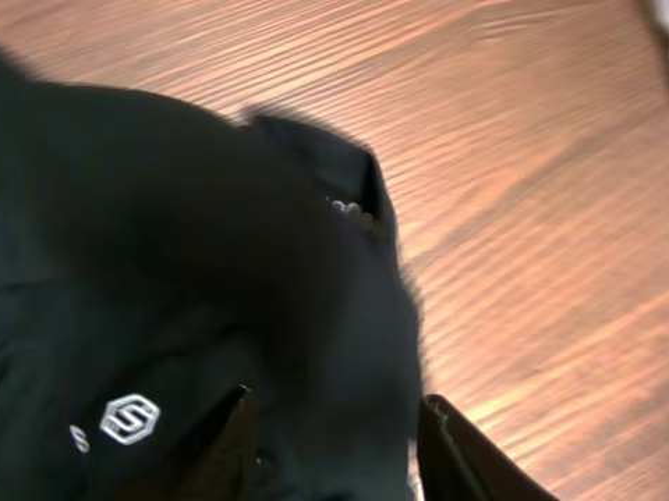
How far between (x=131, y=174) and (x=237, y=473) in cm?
18.6

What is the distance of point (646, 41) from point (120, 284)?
1.217 feet

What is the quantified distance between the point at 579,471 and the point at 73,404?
295 millimetres

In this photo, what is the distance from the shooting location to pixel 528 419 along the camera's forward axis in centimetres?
27.8

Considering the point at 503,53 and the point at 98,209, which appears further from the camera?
the point at 503,53

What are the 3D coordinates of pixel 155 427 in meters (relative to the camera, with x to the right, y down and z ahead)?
(-0.085, 0.085, 0.215)

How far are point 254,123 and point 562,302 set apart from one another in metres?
0.220

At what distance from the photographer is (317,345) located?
24.1cm

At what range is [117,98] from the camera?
0.237 metres

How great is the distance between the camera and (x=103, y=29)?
24.1cm

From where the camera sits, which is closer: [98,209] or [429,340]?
[98,209]

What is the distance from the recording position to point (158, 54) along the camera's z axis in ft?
0.805

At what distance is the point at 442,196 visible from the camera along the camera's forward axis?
274mm

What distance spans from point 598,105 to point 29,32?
34.1 cm

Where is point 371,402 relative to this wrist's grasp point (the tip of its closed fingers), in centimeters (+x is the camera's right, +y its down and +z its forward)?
(2.1, 5.1, 15.7)

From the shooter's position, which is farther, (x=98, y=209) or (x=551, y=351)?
(x=551, y=351)

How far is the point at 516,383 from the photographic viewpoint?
27.8 cm

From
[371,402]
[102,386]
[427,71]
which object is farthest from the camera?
[427,71]

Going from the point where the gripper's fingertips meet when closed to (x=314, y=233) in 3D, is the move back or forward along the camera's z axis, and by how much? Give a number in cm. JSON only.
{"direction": "forward", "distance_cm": 15.2}

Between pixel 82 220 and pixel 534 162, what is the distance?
26.3 cm

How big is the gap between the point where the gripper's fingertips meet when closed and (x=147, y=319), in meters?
0.160

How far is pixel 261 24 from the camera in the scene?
257 millimetres

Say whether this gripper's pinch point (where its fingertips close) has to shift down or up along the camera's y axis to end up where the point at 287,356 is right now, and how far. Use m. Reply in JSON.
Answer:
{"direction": "down", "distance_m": 0.022}

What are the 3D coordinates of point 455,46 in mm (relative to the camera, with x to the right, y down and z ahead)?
(75, -127, 280)

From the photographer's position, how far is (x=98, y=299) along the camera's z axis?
0.728 feet

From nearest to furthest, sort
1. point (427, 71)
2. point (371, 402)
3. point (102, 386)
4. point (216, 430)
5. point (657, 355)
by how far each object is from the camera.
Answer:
point (216, 430) → point (102, 386) → point (371, 402) → point (427, 71) → point (657, 355)

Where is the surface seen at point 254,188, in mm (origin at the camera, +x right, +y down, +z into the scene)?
(-42, -33, 241)
